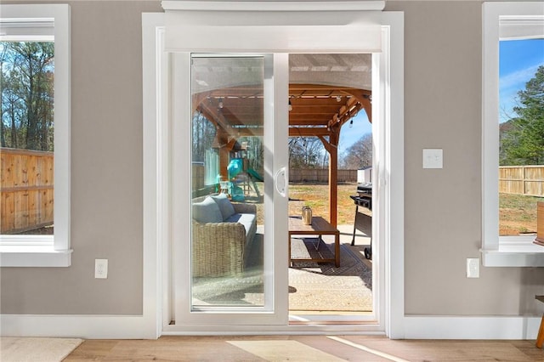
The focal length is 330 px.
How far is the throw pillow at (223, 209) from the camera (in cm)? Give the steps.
Opposite edges: (214, 195), (227, 220)
Real size: about 19.6 cm
Size in pixels = sqrt((227 - 214)^2 + (220 - 195)^2) = 28 px
Depth = focal length * real size / size in pixels = 330 * 19.6 / 28 = 231.0 cm
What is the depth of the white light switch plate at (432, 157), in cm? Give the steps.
Opposite edges: (422, 158), (443, 158)
Real size: about 13.7 cm
Size in pixels = 443 - 422 = 21 px
Depth = focal length * real size / size in pixels = 330 * 13.7 / 21 = 215.3 cm
